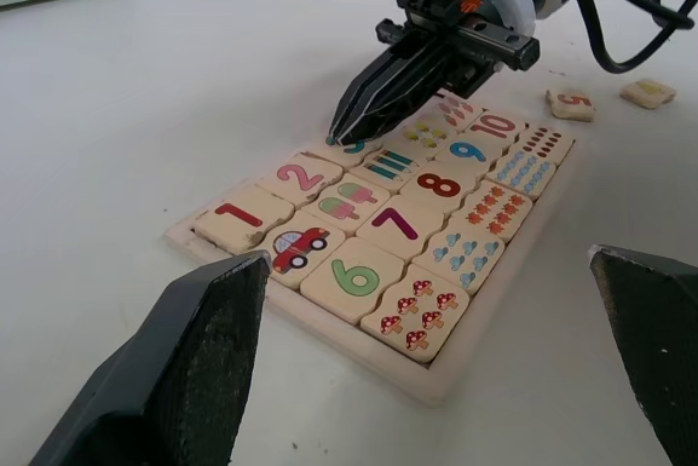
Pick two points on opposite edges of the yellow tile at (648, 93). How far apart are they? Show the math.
Physical size: about 3.2 cm
Endpoints: (626, 85), (670, 102)
Size in pixels = sqrt((670 - 626)^2 + (102 - 85)^2) = 47 px
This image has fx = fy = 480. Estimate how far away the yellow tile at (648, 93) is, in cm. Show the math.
Depth = focal length * physical size / size in pixels = 480 * 3.2 / 47 = 32.7 cm
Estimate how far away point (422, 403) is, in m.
0.148
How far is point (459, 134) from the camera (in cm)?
26.8
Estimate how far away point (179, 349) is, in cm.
6.1
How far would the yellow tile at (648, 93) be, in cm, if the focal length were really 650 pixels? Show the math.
Depth = focal length * physical size / size in pixels = 650 * 3.2 / 47 = 44.3 cm
